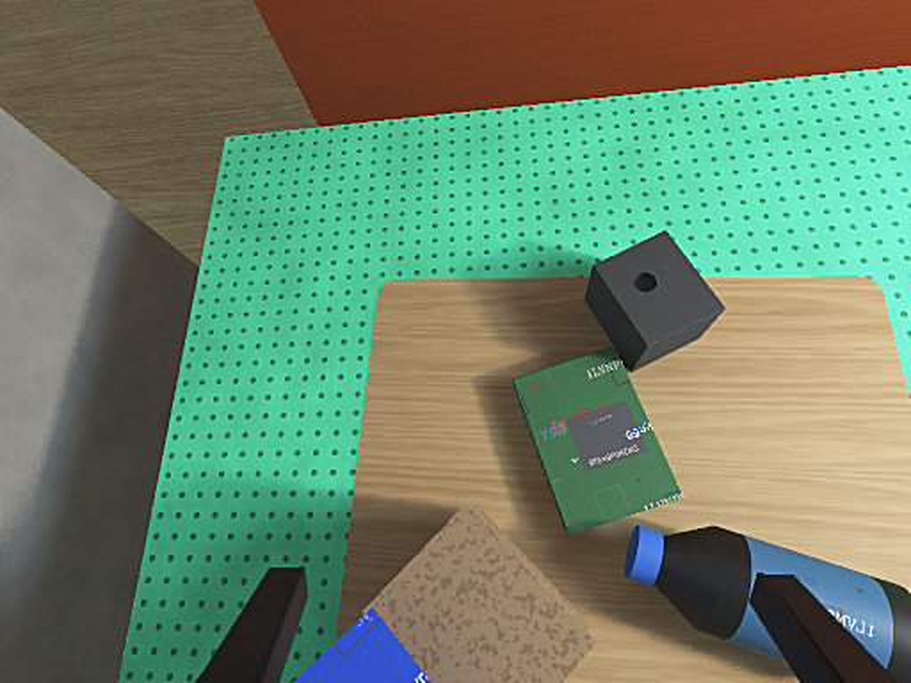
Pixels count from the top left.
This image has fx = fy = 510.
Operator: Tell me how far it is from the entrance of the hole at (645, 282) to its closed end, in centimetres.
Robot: 0.7 centimeters.
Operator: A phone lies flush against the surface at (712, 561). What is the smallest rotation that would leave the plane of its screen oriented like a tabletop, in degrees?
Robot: 35 deg.
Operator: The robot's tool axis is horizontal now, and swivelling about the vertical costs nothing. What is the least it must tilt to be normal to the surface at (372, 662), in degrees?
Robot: 65 deg.
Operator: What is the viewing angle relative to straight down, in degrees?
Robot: 22 deg.
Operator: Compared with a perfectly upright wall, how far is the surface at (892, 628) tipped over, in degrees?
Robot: 81 deg.
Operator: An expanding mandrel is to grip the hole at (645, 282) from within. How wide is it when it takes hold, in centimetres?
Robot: 1.4 centimeters.
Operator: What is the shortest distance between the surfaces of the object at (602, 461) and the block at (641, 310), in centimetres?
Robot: 0.5 centimeters.
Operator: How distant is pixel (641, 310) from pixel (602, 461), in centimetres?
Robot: 9.8 centimeters.
